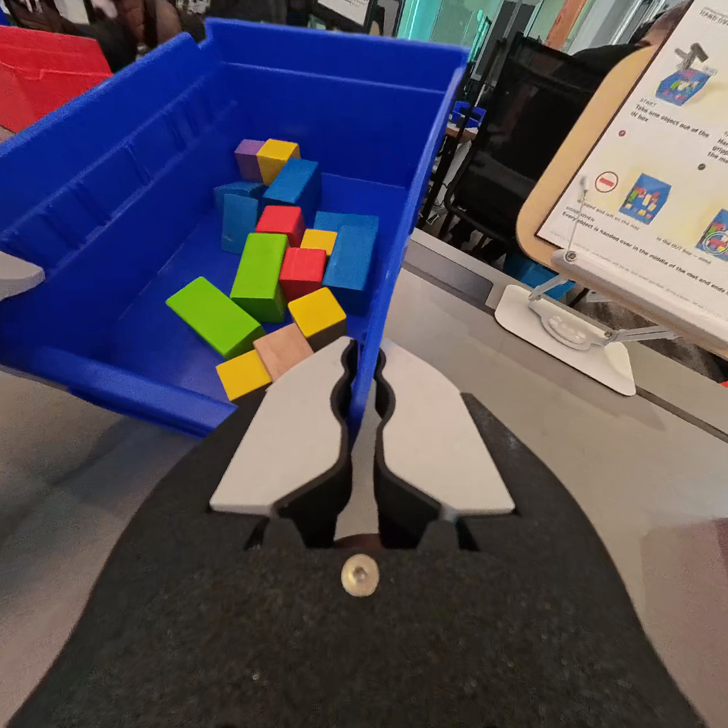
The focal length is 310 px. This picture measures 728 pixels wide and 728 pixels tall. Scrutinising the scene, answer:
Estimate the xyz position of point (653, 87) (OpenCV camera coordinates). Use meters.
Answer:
(0.308, -0.294, 0.325)

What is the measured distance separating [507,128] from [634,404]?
4.782 feet

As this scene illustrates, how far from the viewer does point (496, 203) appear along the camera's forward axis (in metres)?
1.509

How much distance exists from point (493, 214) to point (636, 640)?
5.918 feet

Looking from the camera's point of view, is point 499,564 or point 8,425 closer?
point 499,564

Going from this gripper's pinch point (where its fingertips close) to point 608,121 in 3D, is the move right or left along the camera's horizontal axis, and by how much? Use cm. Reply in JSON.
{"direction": "right", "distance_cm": 27.3}

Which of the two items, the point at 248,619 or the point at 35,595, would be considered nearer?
the point at 248,619

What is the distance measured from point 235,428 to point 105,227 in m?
0.207

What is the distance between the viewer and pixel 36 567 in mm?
166

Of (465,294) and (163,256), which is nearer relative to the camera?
(163,256)

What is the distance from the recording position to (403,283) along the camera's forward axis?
1.548ft

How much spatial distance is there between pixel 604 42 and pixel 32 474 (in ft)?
22.335

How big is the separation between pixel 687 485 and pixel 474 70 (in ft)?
6.973

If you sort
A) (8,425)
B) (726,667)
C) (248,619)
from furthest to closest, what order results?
(726,667) > (8,425) > (248,619)

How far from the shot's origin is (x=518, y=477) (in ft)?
0.228

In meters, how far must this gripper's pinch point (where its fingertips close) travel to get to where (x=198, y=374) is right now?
0.127

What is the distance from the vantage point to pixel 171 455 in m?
0.221

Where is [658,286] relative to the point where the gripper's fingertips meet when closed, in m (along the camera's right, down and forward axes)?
(0.333, -0.078, 0.202)

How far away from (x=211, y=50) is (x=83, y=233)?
185 mm

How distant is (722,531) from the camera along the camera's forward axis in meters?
0.317

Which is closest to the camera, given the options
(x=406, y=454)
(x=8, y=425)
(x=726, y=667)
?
(x=406, y=454)

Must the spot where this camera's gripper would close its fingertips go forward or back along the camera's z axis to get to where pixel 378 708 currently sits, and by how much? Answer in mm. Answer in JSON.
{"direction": "back", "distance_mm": 106}

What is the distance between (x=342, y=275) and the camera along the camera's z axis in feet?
0.688

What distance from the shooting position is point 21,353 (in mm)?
144

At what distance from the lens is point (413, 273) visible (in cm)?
50.2

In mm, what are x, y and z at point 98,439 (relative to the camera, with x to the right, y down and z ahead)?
(-186, 53, 214)

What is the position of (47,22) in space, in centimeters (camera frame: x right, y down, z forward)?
(-71.0, -76.8, 68.6)
